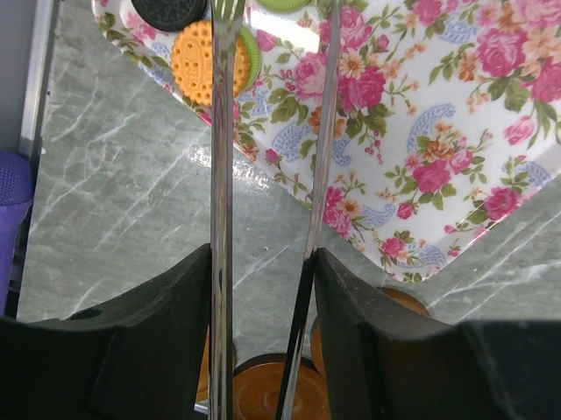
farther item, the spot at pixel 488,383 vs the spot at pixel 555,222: the spot at pixel 555,222
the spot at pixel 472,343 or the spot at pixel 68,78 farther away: the spot at pixel 68,78
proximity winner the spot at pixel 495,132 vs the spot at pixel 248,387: the spot at pixel 495,132
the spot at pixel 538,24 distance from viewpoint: 206 mm
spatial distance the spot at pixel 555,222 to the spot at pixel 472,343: 294 mm
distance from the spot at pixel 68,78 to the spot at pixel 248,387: 295 mm
